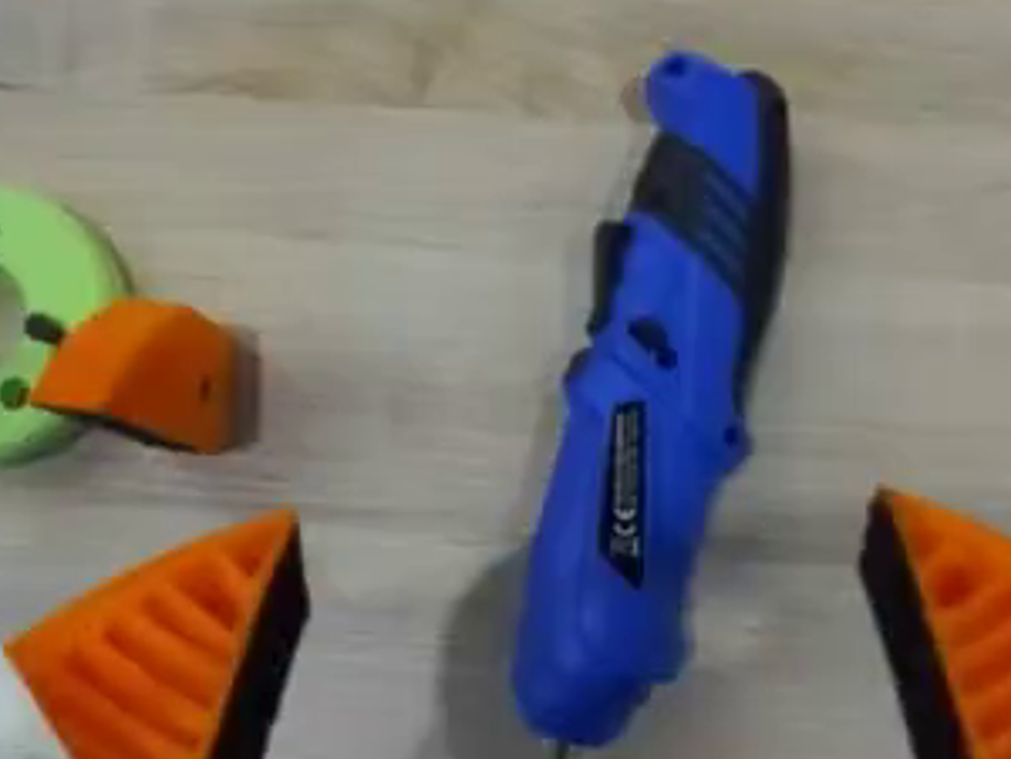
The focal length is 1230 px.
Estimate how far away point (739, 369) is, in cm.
35.7
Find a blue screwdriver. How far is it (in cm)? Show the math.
Location: (689, 261)
Edges: (587, 748), (726, 67)
Span in pixels = √((726 − 587)² + (748 − 67)²) = 695 px
Real span ≈ 20.1 cm
Depth = focal length × real span ÷ span in pixels = 1230 × 20.1 ÷ 695 = 35.6 cm
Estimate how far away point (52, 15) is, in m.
0.412
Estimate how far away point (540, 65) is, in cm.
40.2
